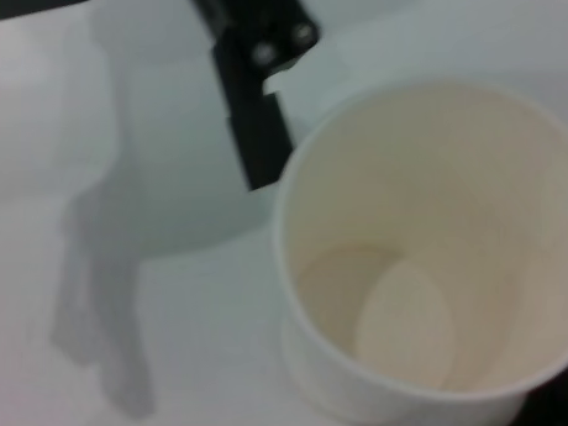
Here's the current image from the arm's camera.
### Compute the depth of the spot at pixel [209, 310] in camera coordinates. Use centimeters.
24.5 cm

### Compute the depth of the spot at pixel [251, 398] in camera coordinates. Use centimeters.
23.2 cm

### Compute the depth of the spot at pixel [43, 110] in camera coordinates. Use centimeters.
27.9 cm

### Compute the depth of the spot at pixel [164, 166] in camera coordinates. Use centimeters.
26.9 cm

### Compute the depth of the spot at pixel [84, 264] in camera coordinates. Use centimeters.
25.1 cm

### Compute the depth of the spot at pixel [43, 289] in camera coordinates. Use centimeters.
24.7 cm

